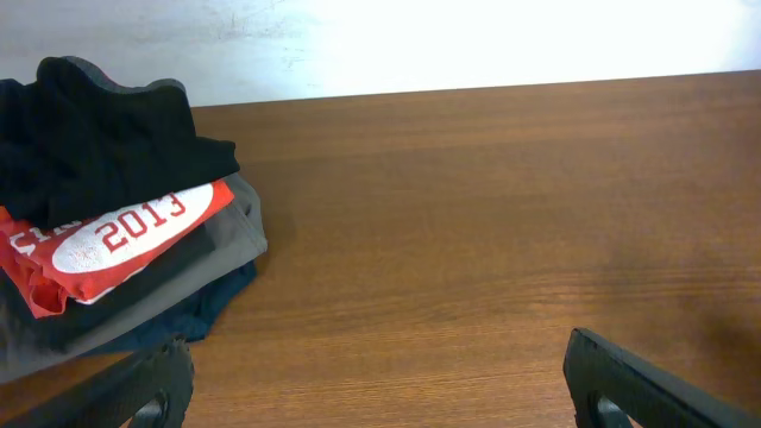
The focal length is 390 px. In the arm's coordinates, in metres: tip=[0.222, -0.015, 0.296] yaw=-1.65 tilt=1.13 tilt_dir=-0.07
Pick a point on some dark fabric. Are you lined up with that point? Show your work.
Dark fabric: pixel (188, 319)
Spot straight below the gripper: below the picture
Offset right in the picture: about -0.203 m
Offset up in the picture: about 0.127 m
Picture right, in the arm's axes = (cos(yaw), sin(yaw)) = (cos(-1.65), sin(-1.65)) = (-0.079, -0.997)
Picture up, in the arm's axes = (-sin(yaw), cos(yaw)) = (0.997, -0.079)
Move = offset right * picture right + offset up * picture up = -0.203 * (-0.079, -0.997) + 0.127 * (0.997, -0.079) = (0.143, 0.192) m
New position = tip + move = (0.222, -0.015) + (0.143, 0.192) = (0.365, 0.177) m
Distance to move = sqrt(0.143^2 + 0.192^2) = 0.239 m
Lined up (within 0.02 m)? 0.239 >= 0.02, so no
